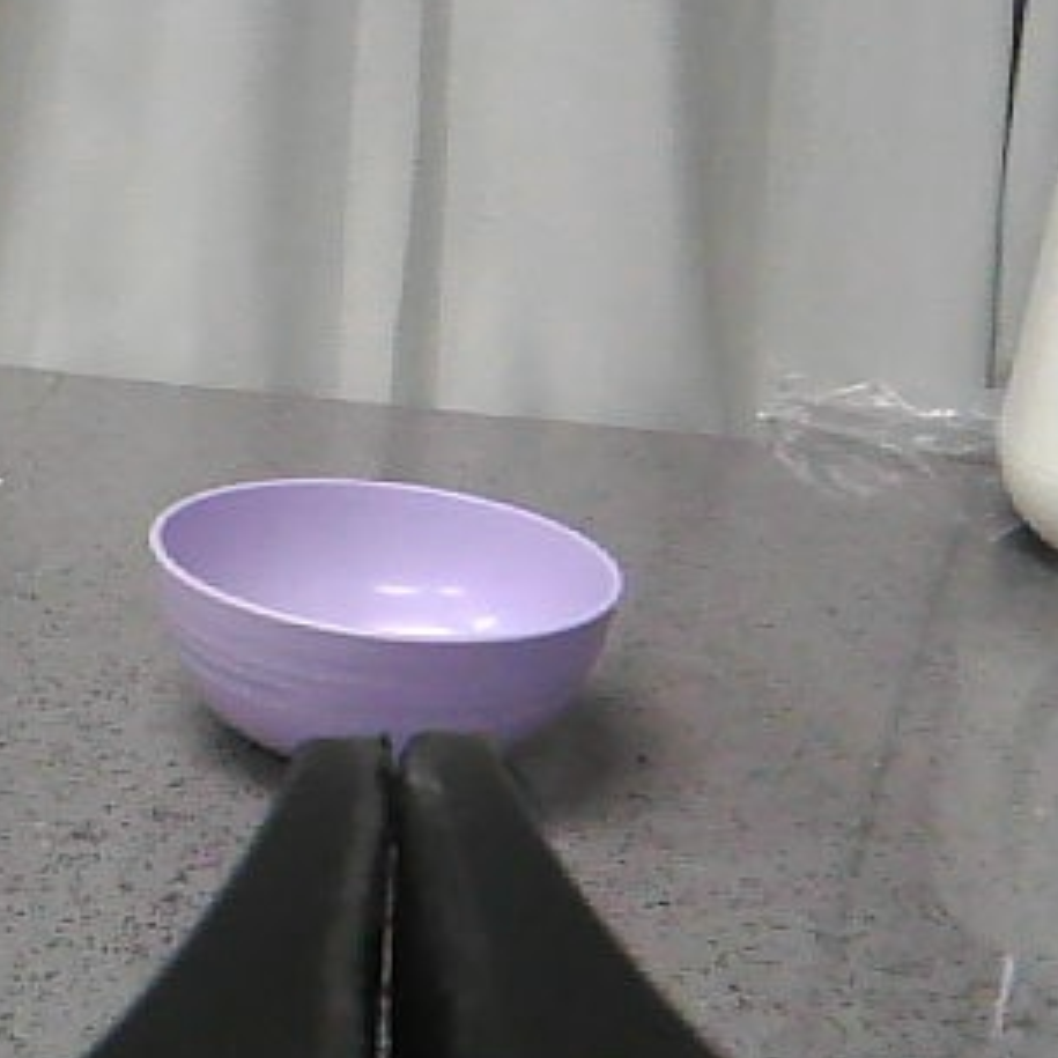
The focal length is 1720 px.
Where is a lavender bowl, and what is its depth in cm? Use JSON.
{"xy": [414, 653], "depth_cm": 42.2}
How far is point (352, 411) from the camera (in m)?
0.888
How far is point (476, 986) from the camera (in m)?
0.084
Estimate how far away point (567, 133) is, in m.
0.897
